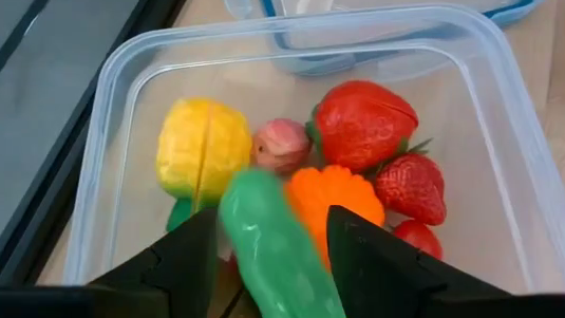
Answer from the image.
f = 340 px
To push the tupperware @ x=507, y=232 out of the shot without it ever being centred, should the camera turn left or right?
=> left
If the strawberry @ x=408, y=183 drifted to the right in the image, would it gain clearance from the tupperware?
=> no
Suppose a robot drags the strawberry @ x=408, y=183 a little to the right. Relative to the image, is that toward the centre or away from the centre?
=> away from the centre
